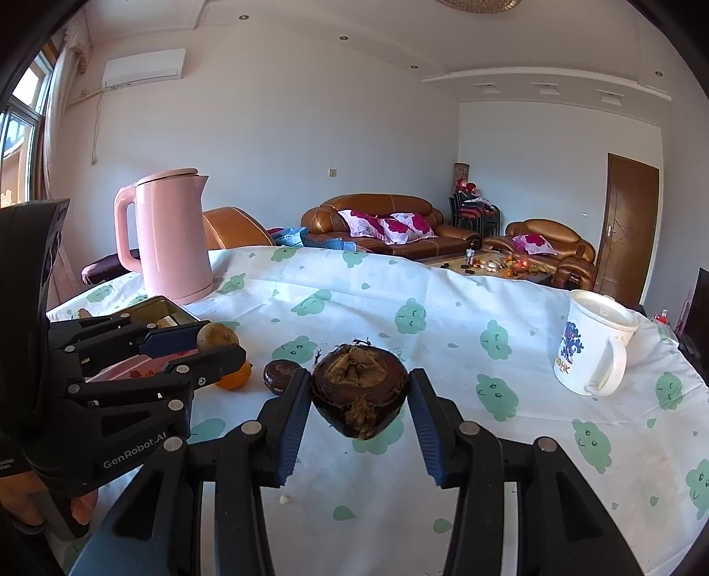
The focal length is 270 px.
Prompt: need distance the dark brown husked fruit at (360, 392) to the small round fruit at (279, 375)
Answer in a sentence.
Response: Measured point to point, the dark brown husked fruit at (360, 392) and the small round fruit at (279, 375) are 14.3 cm apart.

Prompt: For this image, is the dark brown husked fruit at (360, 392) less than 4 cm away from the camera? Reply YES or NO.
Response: NO.

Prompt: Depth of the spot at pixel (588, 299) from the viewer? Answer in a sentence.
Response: In camera coordinates, the spot at pixel (588, 299) has a depth of 23.1 cm.

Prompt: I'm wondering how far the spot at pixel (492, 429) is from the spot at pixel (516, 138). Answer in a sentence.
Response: As the crow flies, the spot at pixel (516, 138) to the spot at pixel (492, 429) is 459.4 cm.

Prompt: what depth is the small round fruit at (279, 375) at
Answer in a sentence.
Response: Measured from the camera, the small round fruit at (279, 375) is 22.6 cm away.

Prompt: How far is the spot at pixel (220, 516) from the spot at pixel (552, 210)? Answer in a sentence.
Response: As the crow flies, the spot at pixel (220, 516) to the spot at pixel (552, 210) is 438.4 cm.

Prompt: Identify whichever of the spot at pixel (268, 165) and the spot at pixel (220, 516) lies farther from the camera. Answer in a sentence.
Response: Depth comparison of the spot at pixel (268, 165) and the spot at pixel (220, 516): the farther is the spot at pixel (268, 165).

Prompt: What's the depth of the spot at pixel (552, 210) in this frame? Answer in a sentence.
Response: The camera is separated from the spot at pixel (552, 210) by 304.0 cm.

